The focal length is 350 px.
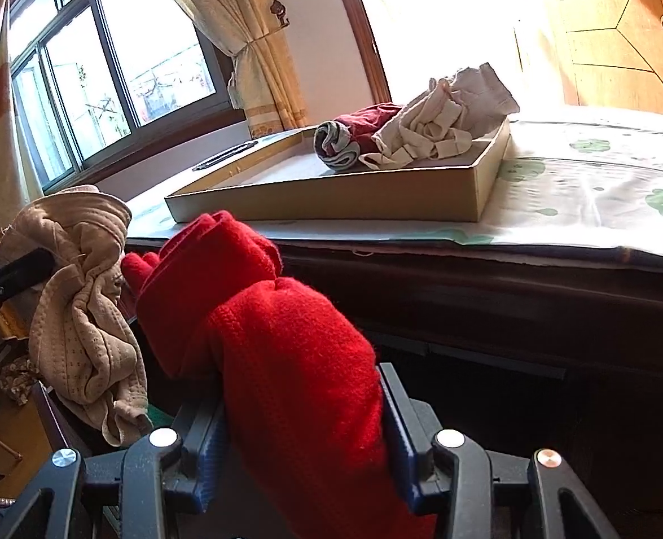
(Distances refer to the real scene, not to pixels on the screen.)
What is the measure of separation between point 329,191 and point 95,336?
16.0 cm

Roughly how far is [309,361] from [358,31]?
4.218ft

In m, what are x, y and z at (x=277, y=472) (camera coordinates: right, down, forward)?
(-0.016, 0.062, 0.091)

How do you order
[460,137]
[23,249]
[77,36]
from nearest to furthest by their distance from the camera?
[23,249]
[460,137]
[77,36]

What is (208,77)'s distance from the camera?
1237mm

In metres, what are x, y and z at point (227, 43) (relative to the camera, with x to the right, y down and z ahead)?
(-0.357, -0.824, 1.011)

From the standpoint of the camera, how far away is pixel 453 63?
1221 mm

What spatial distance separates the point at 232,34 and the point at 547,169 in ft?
3.950

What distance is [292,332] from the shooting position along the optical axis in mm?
102

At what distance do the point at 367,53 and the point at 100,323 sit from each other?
1.247 metres

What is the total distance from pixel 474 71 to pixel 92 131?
195.3 cm

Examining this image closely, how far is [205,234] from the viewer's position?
117 mm

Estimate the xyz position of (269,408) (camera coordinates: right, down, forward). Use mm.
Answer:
(-18, 41, 94)

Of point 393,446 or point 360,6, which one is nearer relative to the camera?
point 393,446

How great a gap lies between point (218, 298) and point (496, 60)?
64.13 inches

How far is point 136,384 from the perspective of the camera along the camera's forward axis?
0.568 ft

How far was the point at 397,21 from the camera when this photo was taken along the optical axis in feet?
3.781

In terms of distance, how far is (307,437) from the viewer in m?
0.092

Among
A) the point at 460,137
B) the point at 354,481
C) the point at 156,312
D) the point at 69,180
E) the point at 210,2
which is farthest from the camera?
the point at 69,180

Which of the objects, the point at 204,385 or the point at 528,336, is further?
the point at 528,336

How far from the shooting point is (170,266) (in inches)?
4.52

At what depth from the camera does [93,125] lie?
1430 millimetres

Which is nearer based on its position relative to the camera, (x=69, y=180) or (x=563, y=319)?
(x=563, y=319)
